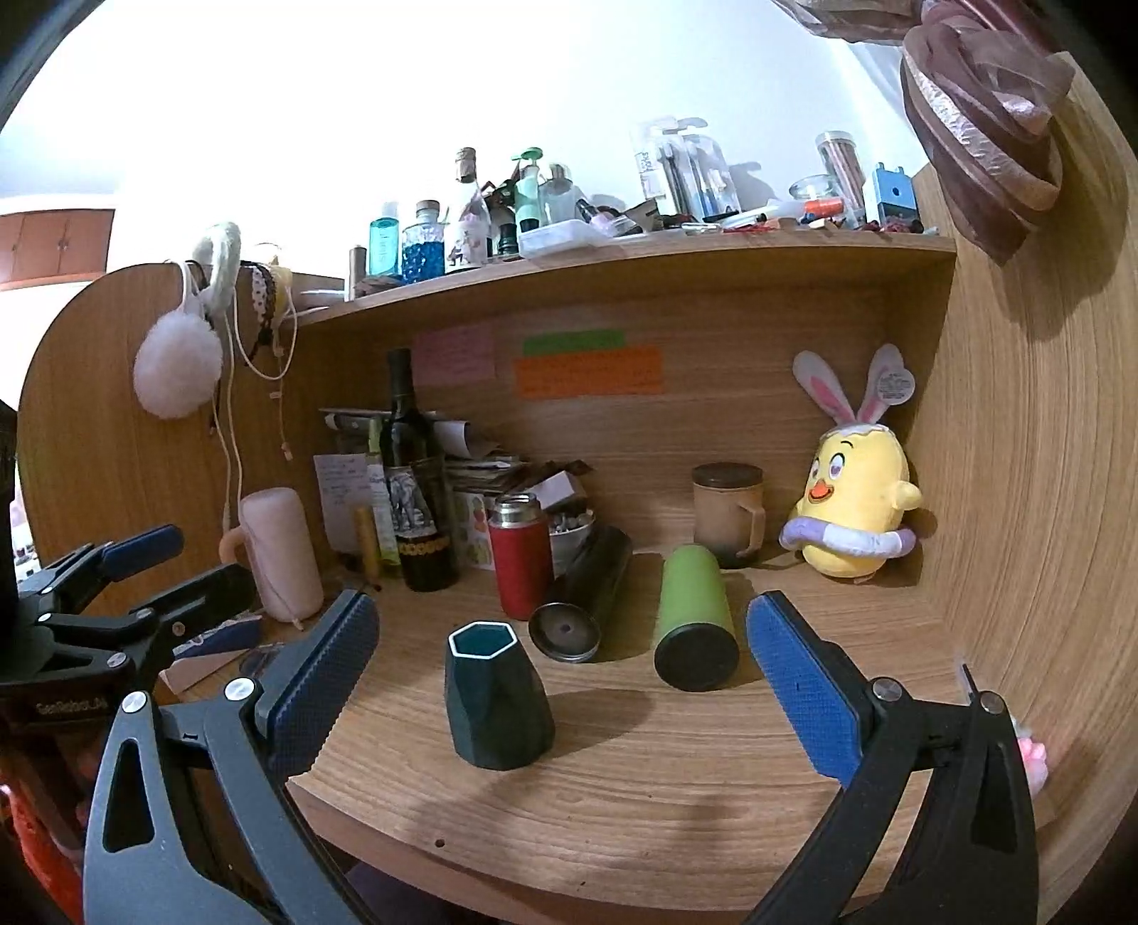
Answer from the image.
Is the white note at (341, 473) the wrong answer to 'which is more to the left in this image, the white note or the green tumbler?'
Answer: No.
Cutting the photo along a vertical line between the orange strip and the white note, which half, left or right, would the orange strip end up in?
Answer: Right.
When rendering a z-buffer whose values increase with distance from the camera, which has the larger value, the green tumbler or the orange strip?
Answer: The orange strip.
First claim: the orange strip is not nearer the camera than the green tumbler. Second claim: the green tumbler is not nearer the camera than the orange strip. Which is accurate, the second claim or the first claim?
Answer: The first claim.
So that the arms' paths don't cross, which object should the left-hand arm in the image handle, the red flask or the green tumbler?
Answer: The red flask.
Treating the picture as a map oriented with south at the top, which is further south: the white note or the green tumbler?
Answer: The white note.
